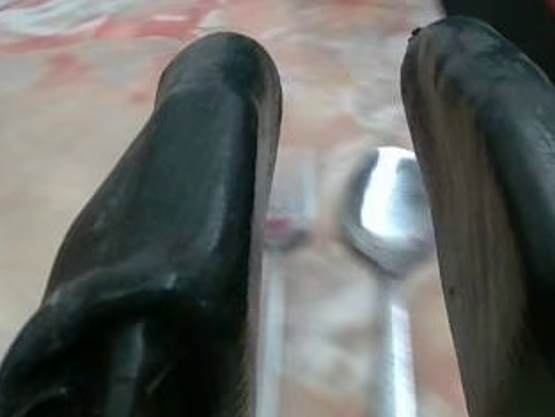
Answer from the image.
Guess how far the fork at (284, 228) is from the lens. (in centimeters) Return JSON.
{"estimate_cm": 28.3}

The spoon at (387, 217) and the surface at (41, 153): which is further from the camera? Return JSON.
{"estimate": "surface at (41, 153)"}

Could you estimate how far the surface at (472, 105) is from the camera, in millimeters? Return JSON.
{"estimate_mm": 74}

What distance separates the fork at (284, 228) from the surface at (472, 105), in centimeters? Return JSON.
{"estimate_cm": 21.0}

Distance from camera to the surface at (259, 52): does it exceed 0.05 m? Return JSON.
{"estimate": true}

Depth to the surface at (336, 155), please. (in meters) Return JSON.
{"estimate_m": 0.323}

